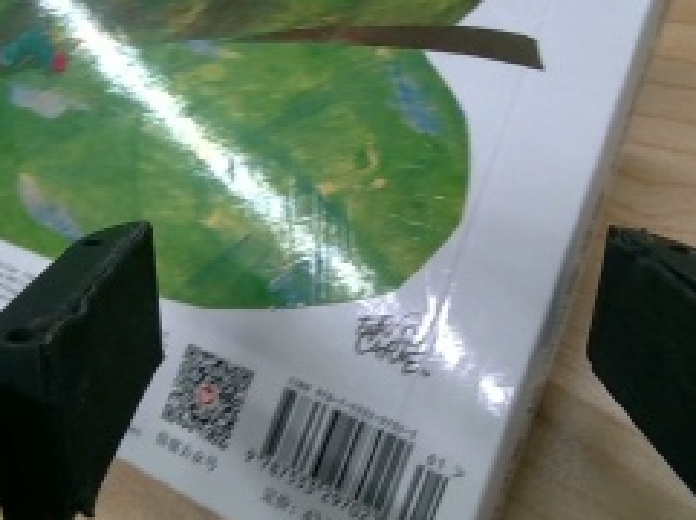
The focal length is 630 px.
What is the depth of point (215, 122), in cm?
12.3
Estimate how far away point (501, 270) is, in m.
0.102
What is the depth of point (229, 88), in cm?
12.5
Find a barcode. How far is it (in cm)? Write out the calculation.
Position in the image: (324, 443)
Edges: (272, 424), (398, 482)
Size in pixels = sqrt((398 - 272)^2 + (482 - 424)^2) = 139 px
Real size ≈ 2.3 cm
Distance from the camera = focal length * real size / size in pixels = 630 * 2.3 / 139 = 10.4 cm
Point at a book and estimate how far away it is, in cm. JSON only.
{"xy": [316, 79], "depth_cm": 12.1}
